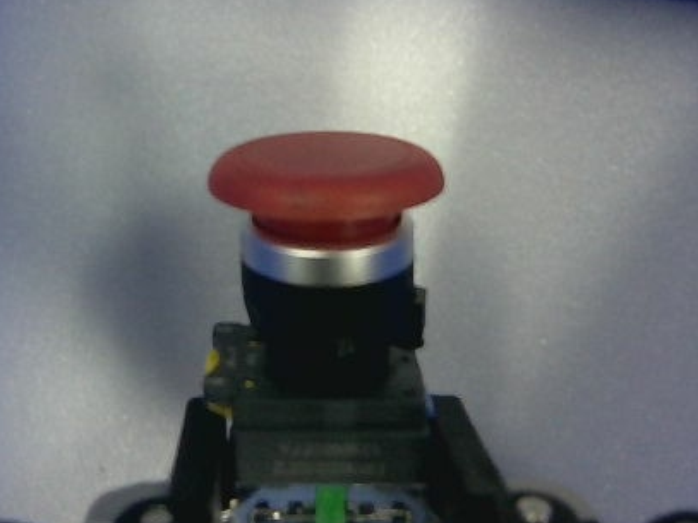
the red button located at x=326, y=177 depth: 12.9 centimeters
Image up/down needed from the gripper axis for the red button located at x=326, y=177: up
